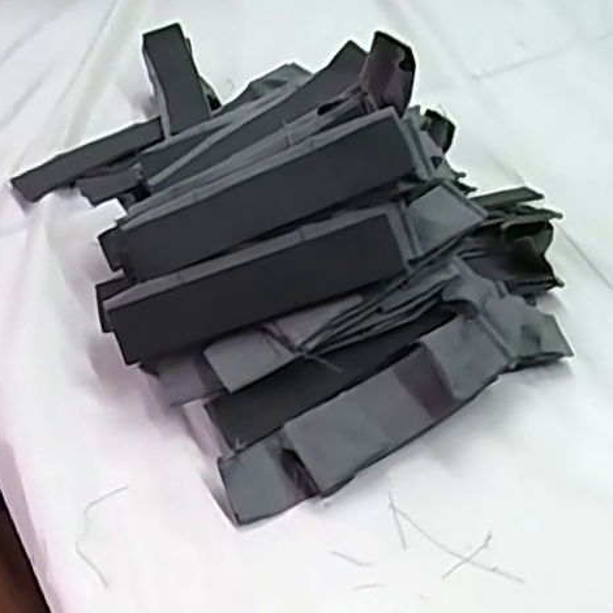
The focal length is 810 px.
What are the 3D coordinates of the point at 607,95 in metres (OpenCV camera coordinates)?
(0.322, -0.225, 0.872)

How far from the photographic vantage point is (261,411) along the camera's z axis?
49.0cm

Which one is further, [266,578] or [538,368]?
[538,368]

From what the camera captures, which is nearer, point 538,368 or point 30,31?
point 538,368

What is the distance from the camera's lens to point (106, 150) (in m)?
0.751

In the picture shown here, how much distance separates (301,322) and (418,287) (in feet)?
0.257

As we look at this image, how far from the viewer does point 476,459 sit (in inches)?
19.56

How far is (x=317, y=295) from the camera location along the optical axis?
1.663 ft

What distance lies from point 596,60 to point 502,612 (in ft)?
2.296

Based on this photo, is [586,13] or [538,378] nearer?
[538,378]

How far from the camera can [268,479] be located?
476 millimetres

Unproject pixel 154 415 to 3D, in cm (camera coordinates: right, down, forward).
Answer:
(-9.8, 7.0, 52.0)

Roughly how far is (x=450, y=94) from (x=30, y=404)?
502 millimetres

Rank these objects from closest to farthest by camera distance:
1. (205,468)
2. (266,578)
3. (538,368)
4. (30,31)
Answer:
(266,578) < (205,468) < (538,368) < (30,31)

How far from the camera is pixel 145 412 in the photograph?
0.522 m

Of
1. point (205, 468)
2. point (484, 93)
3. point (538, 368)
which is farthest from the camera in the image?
point (484, 93)

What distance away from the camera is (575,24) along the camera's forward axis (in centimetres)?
97.0

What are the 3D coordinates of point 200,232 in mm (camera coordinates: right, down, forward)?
(-66, -46, 507)

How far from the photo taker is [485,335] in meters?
0.515

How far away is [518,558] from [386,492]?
0.273 ft

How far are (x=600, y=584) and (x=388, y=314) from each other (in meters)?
0.199

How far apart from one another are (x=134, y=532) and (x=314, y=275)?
18.7 cm

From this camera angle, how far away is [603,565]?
43.8 centimetres
